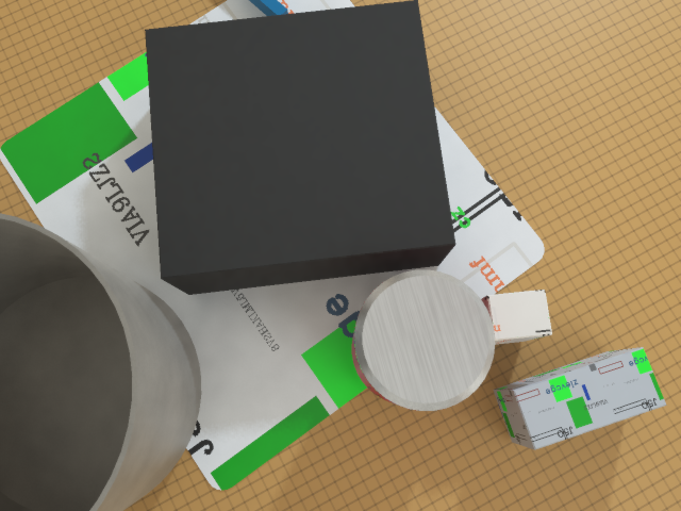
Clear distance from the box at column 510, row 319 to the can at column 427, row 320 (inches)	0.3
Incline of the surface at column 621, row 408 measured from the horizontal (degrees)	0
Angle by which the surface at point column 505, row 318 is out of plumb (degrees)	90
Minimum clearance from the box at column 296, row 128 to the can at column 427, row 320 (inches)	0.7
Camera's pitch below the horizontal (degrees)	79
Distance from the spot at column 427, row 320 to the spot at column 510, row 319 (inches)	2.8
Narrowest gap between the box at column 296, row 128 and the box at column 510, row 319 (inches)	1.4
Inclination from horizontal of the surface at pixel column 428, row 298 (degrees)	0
